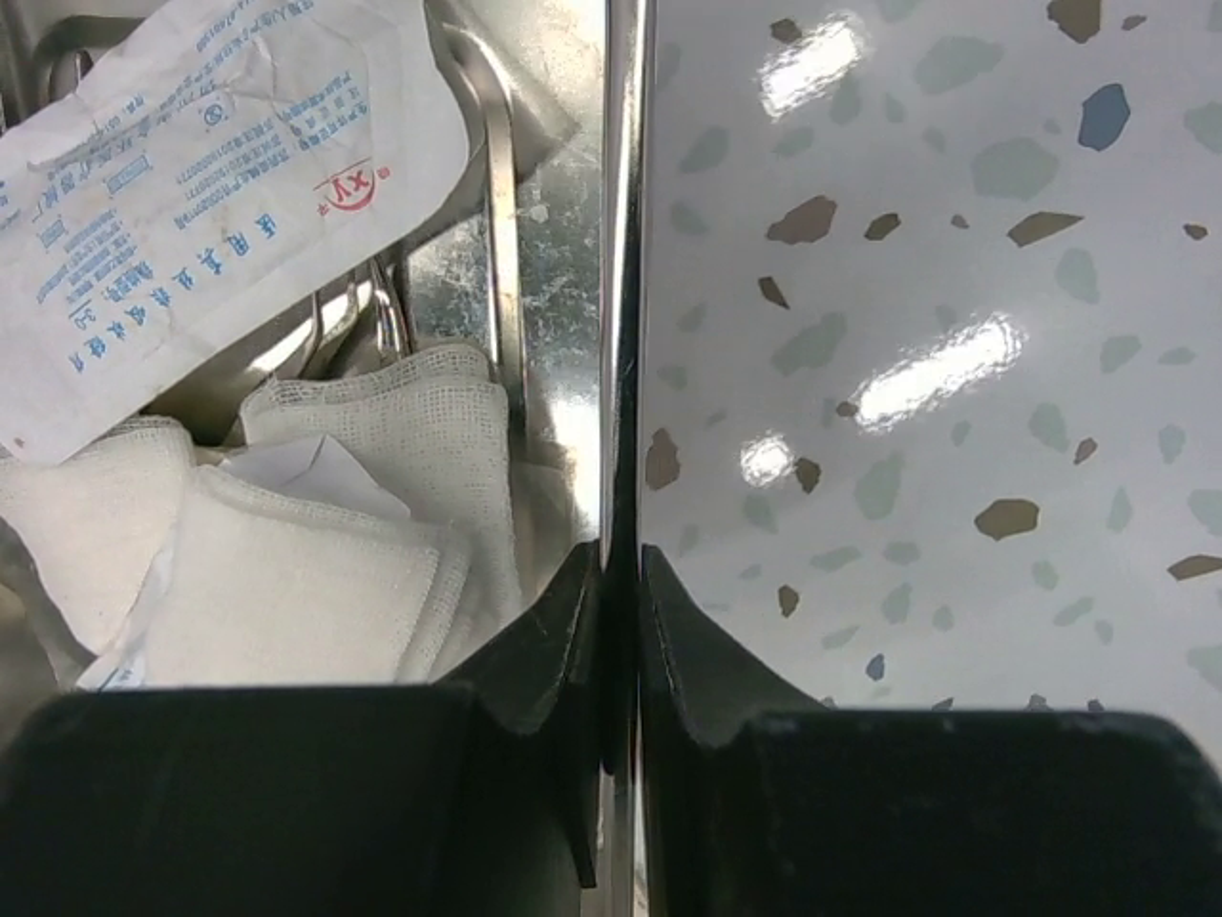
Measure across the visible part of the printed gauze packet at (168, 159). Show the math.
Real span ≈ 5.9 cm
Edges: (103, 60), (271, 315)
Span in pixels = √((271 − 103)² + (315 − 60)²) = 305 px
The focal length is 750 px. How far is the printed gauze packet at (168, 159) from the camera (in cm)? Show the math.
Depth = focal length × real span ÷ span in pixels = 750 × 5.9 ÷ 305 = 14.5 cm
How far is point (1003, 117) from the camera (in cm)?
20.1
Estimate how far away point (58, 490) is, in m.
0.147
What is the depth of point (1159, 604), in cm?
23.9
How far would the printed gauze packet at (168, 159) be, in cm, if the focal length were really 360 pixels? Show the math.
Depth = focal length × real span ÷ span in pixels = 360 × 5.9 ÷ 305 = 7.0 cm
